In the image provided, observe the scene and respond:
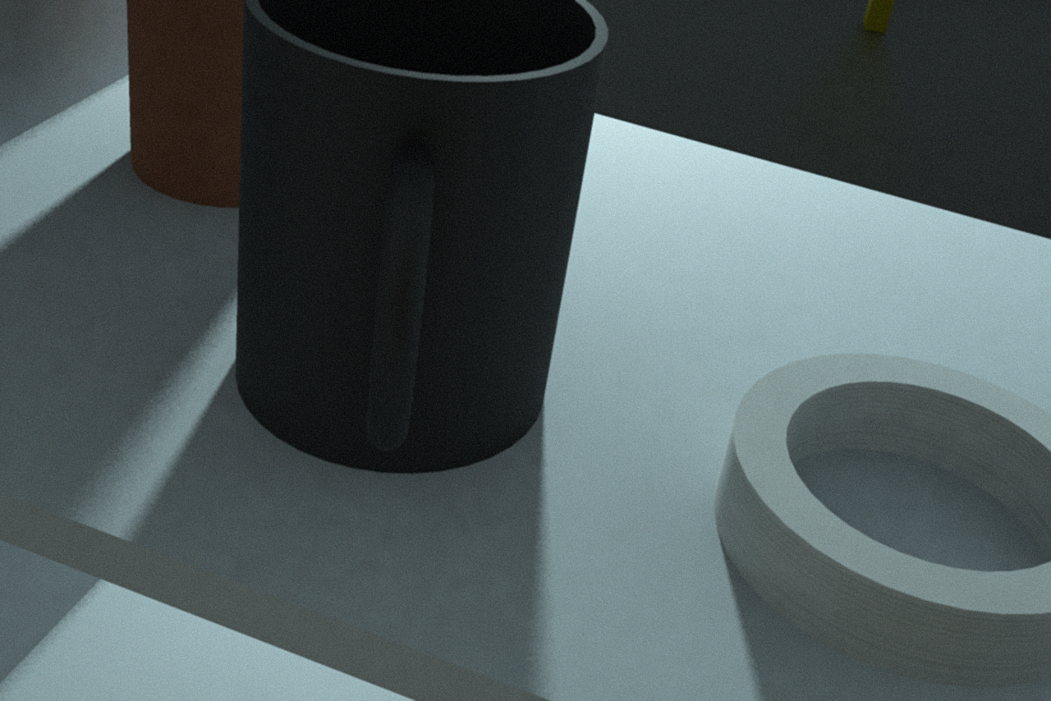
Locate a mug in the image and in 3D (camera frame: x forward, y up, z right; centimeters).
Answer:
(481,223), at (31.9, 3.0, -1.0)

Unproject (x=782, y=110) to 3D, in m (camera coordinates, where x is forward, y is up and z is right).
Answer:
(2.931, 0.515, 0.550)

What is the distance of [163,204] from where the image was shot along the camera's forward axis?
1.495 ft

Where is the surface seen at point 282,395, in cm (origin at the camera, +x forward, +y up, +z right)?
(35.3, -1.2, -6.3)

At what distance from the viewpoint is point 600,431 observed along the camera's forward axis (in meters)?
0.38

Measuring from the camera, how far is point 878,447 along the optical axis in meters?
0.39

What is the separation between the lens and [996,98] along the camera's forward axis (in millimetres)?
3168

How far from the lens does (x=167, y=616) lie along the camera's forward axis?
629 millimetres

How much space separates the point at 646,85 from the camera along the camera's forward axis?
2.94m

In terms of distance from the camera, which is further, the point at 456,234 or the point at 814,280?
the point at 814,280

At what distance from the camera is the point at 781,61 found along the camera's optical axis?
125.09 inches

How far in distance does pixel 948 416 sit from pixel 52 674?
404 mm

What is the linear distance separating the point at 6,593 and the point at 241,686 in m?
0.11

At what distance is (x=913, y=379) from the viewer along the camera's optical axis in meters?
0.38

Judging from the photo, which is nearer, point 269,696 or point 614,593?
point 614,593

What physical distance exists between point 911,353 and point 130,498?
0.25 metres

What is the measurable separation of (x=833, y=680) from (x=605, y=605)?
55mm

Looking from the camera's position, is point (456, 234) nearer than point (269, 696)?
Yes
